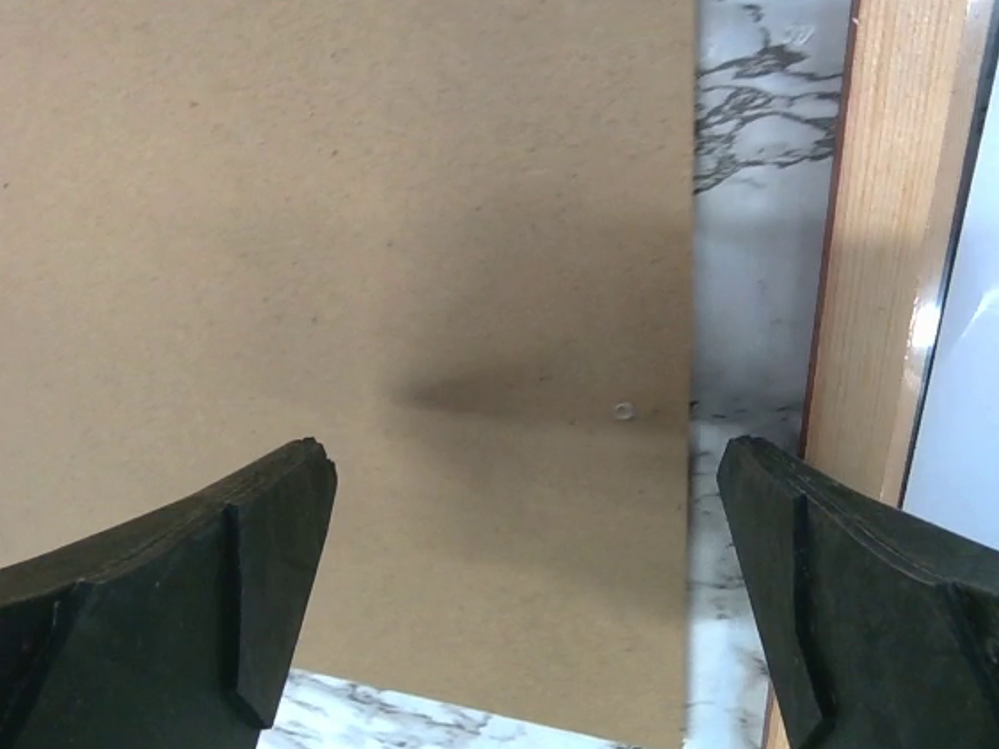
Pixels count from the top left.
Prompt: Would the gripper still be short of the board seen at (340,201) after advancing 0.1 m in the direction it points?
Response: nope

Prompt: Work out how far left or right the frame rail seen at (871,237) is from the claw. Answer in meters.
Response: Around 0.060 m to the right.

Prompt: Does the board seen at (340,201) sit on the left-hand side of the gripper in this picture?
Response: yep

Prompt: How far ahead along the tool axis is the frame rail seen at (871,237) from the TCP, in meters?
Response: Approximately 0.012 m.

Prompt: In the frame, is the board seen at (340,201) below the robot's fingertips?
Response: Nope.

